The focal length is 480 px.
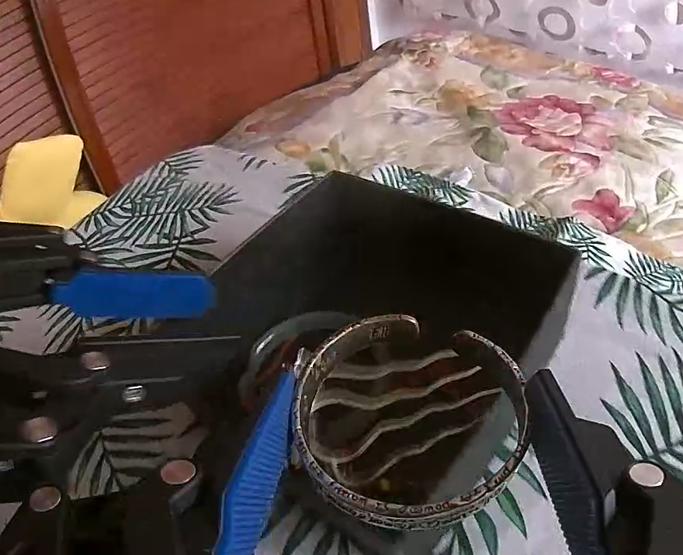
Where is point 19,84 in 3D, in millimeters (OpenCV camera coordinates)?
(-595, -331, 663)

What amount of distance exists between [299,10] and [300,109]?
0.370m

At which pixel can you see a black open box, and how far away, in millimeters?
(415, 242), 214 millimeters

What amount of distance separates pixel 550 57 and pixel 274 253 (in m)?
1.215

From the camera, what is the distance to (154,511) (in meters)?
0.071

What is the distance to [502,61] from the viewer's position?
3.620ft

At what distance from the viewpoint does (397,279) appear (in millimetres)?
230

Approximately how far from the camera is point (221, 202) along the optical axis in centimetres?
34.1

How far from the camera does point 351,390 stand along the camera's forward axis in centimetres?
13.0

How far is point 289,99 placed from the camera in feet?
3.353

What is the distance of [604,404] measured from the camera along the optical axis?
17.6cm

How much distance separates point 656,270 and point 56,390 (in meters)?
0.664

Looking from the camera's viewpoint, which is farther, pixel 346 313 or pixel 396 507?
pixel 346 313

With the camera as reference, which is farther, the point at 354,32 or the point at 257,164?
the point at 354,32

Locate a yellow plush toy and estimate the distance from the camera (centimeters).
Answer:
(43, 188), 53.2 centimeters

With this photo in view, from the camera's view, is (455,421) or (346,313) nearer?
(455,421)

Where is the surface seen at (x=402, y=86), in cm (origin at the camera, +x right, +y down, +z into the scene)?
(13.1, -43.7, 102.7)

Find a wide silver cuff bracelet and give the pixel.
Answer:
(415,436)

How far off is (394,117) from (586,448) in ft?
3.049

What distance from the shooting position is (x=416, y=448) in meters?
0.123
